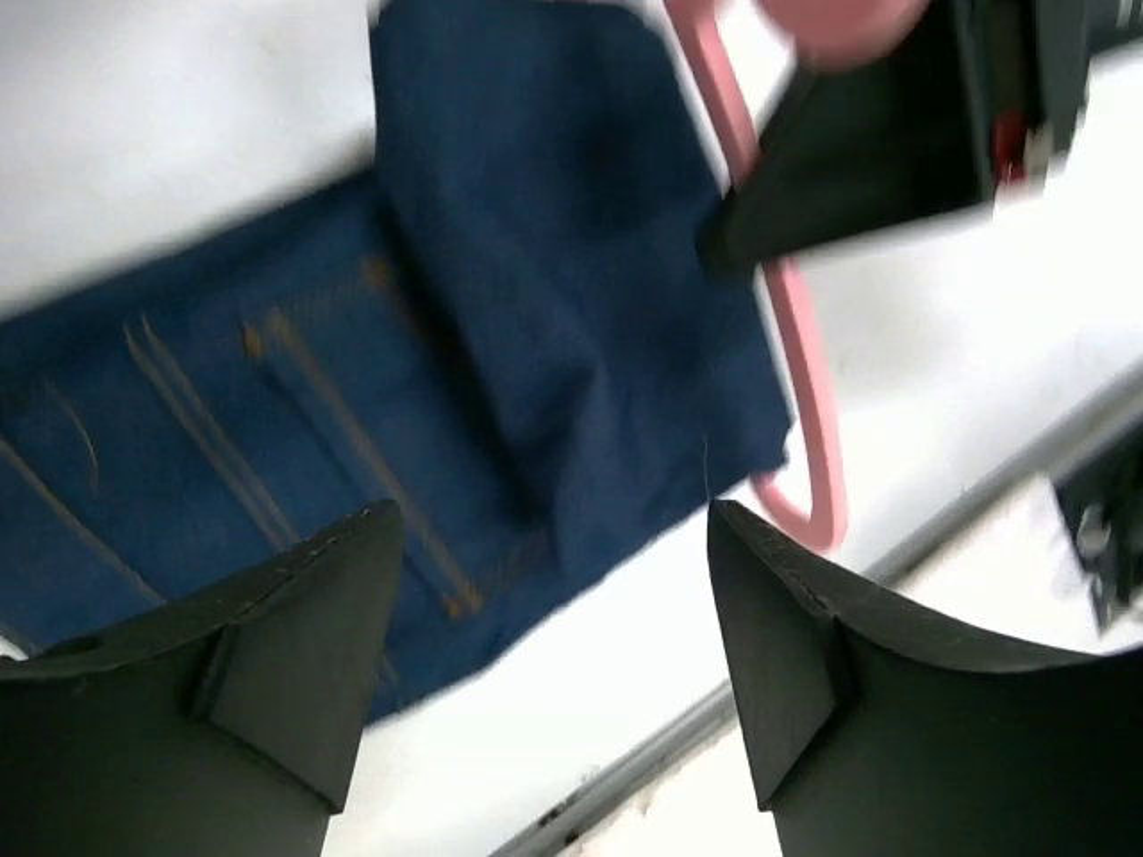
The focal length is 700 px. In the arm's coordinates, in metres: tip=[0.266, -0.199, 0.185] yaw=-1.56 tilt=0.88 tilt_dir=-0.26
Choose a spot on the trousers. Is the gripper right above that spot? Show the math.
Trousers: at (538, 304)
Spot straight below the gripper: (453, 460)
Error right in the picture ≈ 0.032 m
Error up in the picture ≈ 0.062 m
Picture right, in the arm's axes = (cos(yaw), sin(yaw)) = (cos(-1.56), sin(-1.56)) = (0.011, -1.000)
Picture up, in the arm's axes = (-sin(yaw), cos(yaw)) = (1.000, 0.011)
Move = error right × picture right + error up × picture up = 0.032 × (0.011, -1.000) + 0.062 × (1.000, 0.011) = (0.062, -0.031) m
Goal = tip + move = (0.266, -0.199) + (0.062, -0.031) = (0.328, -0.230) m
Distance to move = √(0.062² + (-0.031)²) = 0.069 m
Lined up (within 0.02 m)? 0.069 ≥ 0.02, so no
